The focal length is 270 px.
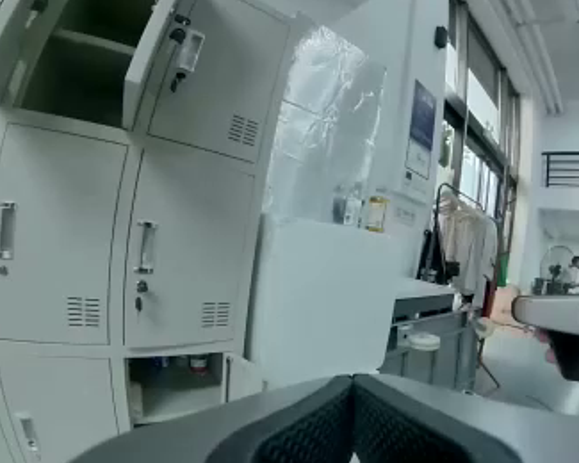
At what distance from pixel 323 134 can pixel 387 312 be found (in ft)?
2.182

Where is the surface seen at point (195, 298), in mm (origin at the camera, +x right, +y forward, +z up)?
(-226, 625, -155)

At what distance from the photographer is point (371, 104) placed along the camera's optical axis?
0.954m

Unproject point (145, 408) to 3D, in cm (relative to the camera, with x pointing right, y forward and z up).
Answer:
(-42.9, 65.4, -48.8)

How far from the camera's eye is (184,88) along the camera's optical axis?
1.898 ft

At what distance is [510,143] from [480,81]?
1.579 m

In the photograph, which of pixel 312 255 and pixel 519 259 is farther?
pixel 519 259

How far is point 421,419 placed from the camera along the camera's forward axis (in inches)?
2.47

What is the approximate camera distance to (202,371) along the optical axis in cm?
90.0

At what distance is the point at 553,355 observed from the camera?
0.167 metres

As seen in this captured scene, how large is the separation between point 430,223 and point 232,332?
177.5cm

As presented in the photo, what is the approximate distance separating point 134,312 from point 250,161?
0.440 meters

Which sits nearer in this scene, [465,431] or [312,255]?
[465,431]

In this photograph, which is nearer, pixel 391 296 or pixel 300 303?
pixel 300 303

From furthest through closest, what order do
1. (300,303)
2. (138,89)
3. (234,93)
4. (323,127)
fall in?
(323,127) > (300,303) > (234,93) > (138,89)

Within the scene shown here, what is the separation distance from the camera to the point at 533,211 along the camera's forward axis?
3.958 meters

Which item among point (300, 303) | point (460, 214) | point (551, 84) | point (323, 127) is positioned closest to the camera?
point (300, 303)

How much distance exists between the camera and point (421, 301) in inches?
47.98

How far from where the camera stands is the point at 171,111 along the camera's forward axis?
22.50 inches

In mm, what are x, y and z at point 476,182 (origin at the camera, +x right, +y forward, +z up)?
(2466, 3032, 701)

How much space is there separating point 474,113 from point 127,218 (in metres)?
3.841

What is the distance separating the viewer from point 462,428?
5.3 centimetres

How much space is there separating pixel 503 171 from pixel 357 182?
160.77 inches
